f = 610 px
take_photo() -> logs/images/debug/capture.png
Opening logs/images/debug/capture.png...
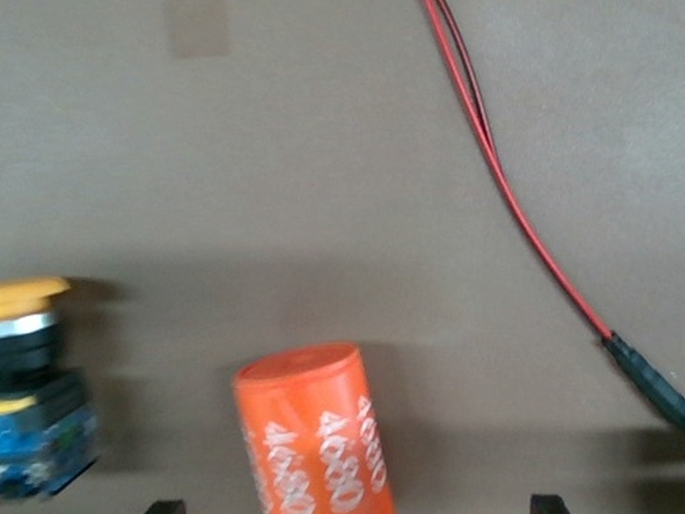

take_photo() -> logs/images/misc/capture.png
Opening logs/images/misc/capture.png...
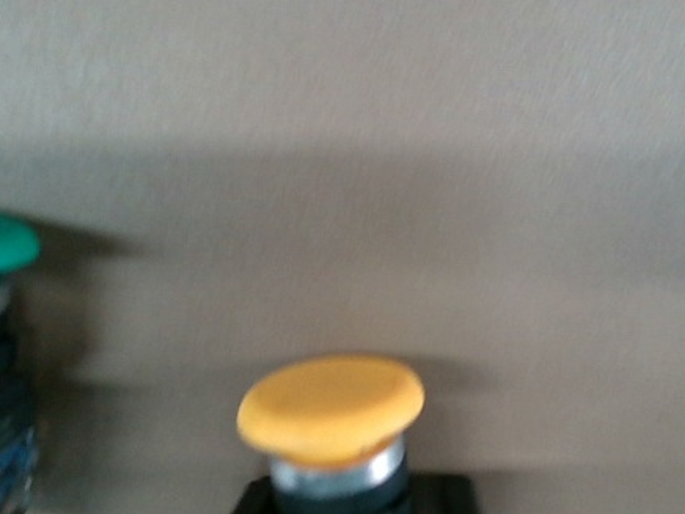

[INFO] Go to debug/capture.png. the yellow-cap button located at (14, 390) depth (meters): 0.225
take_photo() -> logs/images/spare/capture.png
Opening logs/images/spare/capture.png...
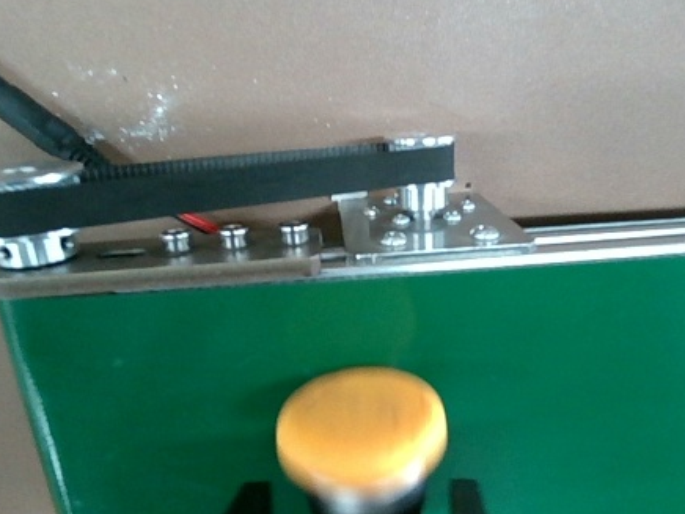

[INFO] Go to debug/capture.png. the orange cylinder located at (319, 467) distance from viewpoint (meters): 0.205
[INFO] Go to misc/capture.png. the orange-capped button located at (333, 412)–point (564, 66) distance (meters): 0.087
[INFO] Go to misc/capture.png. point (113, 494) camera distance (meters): 0.160
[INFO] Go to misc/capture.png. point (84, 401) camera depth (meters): 0.156
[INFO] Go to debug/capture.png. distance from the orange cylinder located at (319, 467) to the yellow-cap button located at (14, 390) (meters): 0.113
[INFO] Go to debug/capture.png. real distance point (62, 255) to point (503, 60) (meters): 0.188
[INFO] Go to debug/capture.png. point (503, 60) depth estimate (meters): 0.228
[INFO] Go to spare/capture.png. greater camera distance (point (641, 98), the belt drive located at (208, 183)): point (641, 98)
